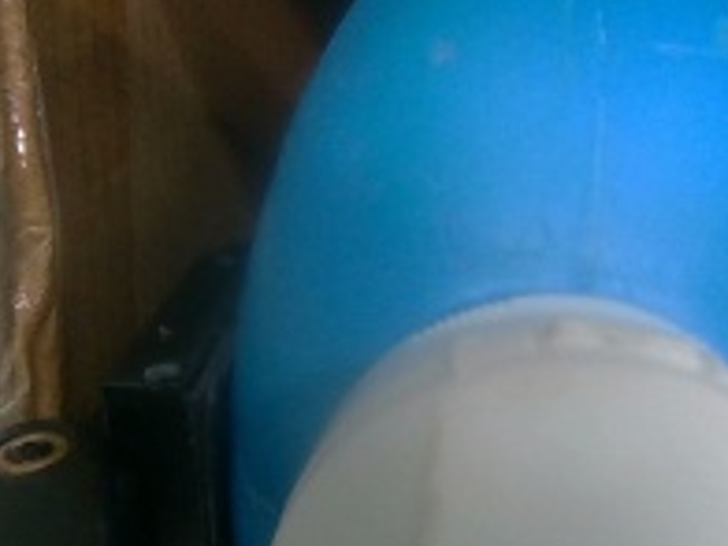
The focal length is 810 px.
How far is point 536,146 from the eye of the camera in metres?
0.067

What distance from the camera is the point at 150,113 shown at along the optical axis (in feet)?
0.279

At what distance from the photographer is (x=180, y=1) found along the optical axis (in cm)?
9.2

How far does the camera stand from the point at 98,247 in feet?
0.248

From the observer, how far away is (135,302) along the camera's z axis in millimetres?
85

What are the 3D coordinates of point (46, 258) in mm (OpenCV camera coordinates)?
(-25, -1, 67)

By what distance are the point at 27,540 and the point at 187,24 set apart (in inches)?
2.28

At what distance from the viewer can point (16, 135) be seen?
0.072 metres

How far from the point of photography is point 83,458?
6.9 centimetres

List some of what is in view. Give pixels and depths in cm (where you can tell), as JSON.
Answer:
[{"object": "ribbed white plastic cap", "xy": [577, 510]}, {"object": "brown cardboard box", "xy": [98, 113], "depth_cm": 8.6}]

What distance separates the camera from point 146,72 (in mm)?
84

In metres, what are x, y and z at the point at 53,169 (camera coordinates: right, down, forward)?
(-0.027, -0.009, 0.073)
